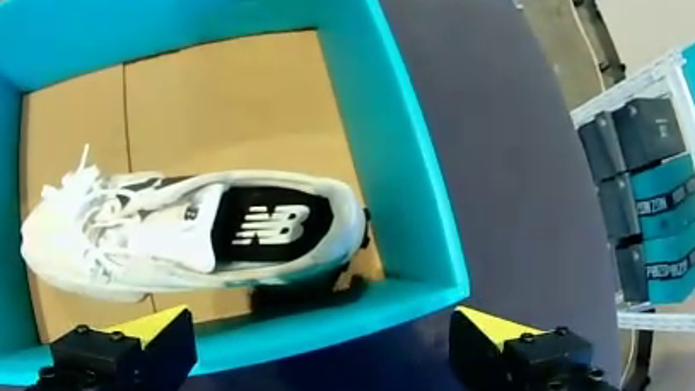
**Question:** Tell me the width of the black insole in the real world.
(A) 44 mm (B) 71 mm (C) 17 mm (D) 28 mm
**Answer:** (A) 44 mm

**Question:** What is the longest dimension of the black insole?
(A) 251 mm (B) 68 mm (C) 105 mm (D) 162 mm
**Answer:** (B) 68 mm

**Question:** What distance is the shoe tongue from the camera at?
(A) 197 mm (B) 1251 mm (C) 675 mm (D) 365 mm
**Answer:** (A) 197 mm

